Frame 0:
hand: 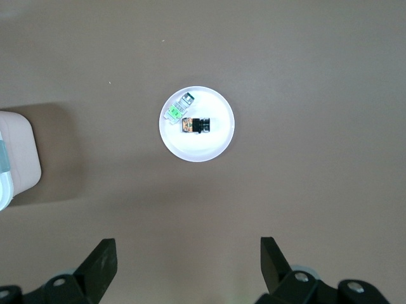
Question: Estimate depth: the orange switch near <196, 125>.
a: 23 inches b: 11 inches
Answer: a

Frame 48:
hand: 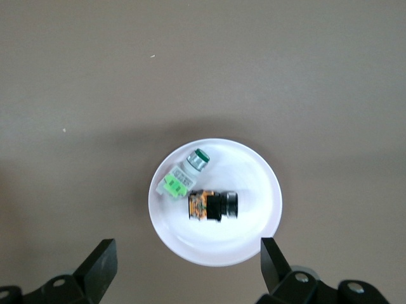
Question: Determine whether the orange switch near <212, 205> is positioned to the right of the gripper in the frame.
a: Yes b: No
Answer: a

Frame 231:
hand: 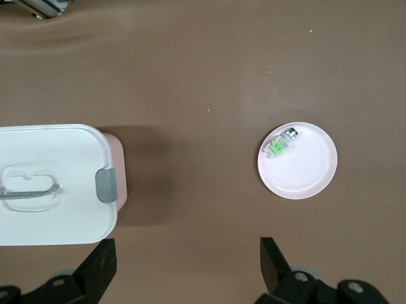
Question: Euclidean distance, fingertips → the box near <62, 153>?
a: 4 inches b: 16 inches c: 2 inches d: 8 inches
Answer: b

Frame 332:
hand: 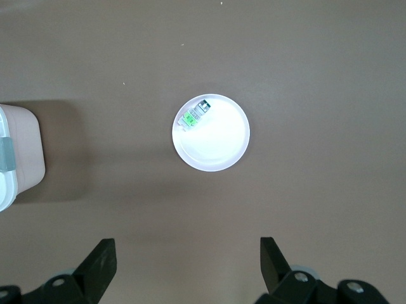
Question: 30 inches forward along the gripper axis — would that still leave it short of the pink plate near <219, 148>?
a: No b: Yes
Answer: a

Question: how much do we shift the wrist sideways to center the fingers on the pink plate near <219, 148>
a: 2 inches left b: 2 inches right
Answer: b

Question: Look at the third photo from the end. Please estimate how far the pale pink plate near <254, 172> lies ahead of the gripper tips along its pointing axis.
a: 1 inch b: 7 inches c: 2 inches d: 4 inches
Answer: b

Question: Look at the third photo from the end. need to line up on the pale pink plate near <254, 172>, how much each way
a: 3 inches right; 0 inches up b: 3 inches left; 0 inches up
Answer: a

